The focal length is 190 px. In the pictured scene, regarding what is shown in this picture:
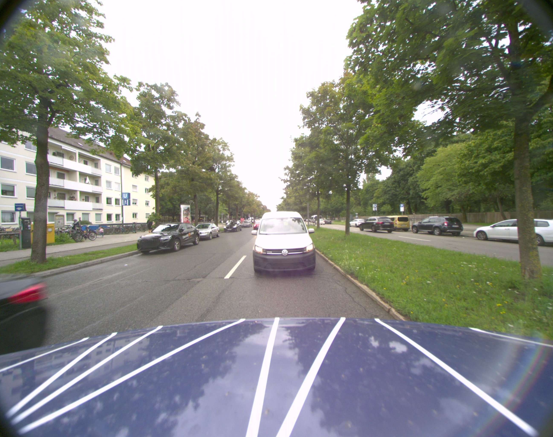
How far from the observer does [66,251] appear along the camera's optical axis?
10599mm

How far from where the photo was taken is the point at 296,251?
5077mm

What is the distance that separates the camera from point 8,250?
1004 cm

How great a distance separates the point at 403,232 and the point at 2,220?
4349cm

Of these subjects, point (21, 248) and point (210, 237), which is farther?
point (210, 237)

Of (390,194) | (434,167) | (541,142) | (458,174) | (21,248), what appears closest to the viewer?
(21,248)

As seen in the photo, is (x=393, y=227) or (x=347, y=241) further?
(x=393, y=227)

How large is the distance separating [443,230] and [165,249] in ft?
67.4

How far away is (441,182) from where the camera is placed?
3029 cm

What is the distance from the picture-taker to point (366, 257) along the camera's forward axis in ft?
22.6

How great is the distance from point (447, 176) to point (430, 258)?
3663 centimetres

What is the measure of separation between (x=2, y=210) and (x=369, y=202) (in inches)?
3354

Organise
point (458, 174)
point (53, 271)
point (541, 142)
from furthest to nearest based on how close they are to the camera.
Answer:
point (458, 174) > point (541, 142) > point (53, 271)

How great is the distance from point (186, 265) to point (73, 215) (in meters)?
34.0

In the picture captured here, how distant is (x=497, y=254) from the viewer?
8.08m

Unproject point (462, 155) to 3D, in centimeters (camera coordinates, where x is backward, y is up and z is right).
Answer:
(-1892, 612, 1804)

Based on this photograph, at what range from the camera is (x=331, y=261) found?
21.2 ft

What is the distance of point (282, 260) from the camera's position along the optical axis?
481 cm

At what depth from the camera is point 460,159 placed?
19.0 meters

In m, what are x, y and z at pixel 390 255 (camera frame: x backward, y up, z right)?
(-7.11, -1.37, 4.16)

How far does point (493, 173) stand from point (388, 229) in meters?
9.99

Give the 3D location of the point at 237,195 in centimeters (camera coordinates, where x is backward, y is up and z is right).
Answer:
(-3311, 386, -660)

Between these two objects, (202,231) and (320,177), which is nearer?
(320,177)
